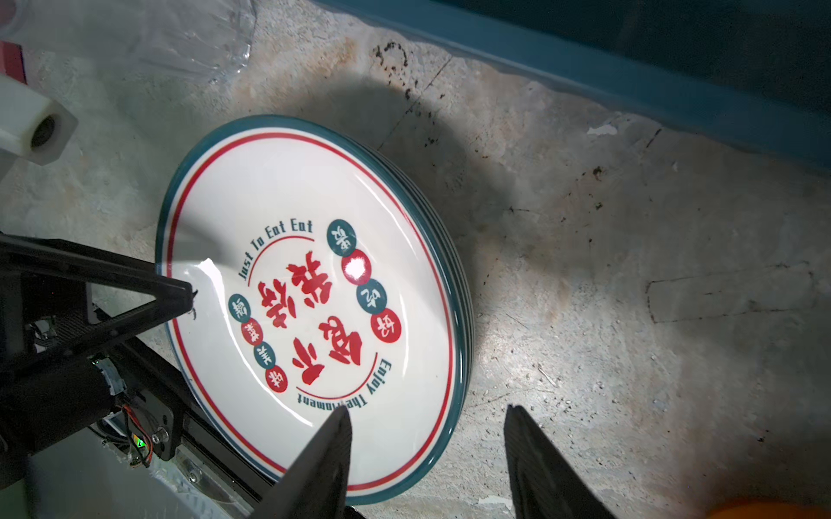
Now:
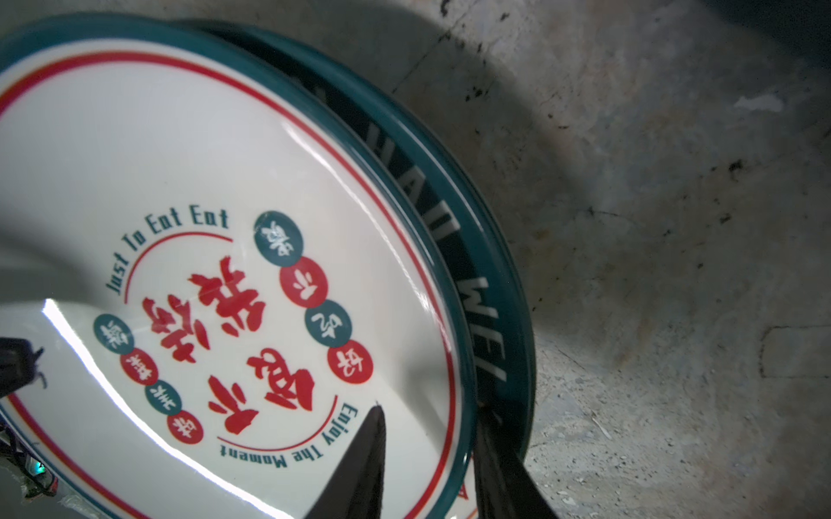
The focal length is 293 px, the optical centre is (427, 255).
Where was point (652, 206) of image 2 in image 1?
[550, 202]
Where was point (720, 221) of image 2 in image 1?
[596, 208]
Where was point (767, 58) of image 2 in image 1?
[600, 103]
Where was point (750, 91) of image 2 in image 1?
[595, 123]
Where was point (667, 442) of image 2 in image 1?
[598, 385]
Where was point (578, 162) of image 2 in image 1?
[498, 178]
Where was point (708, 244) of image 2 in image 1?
[592, 224]
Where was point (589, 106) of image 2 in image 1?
[499, 142]
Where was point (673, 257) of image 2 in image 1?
[571, 236]
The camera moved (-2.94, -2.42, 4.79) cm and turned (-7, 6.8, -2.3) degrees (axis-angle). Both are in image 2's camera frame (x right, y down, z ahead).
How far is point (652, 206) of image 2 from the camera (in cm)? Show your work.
In image 1: (550, 202)
Lens distortion: small
Corrected for the turn = (550, 202) rotated by (7, -6.8, 2.3) degrees = (516, 171)
Shift in x = 516 − 652 = -136 px
Pixels from centre = 516 − 427 = 89 px
Depth = (focal length × move right − pixels from centre × move ahead) ÷ shift = (293 × (-2.94) − 89 × 4.79) ÷ (-136) = (-861.42 − 426.31) ÷ (-136) = -1287.73 ÷ (-136) = 9.5 cm
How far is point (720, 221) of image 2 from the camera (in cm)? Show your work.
In image 1: (596, 208)
Lens distortion: small
Corrected for the turn = (596, 208) rotated by (7, -6.8, 2.3) degrees = (558, 180)
Shift in x = 558 − 720 = -162 px
Pixels from centre = 558 − 427 = 131 px
Depth = (focal length × move right − pixels from centre × move ahead) ÷ shift = (293 × (-2.94) − 131 × 4.79) ÷ (-162) = (-861.42 − 627.49) ÷ (-162) = -1488.91 ÷ (-162) = 9.2 cm
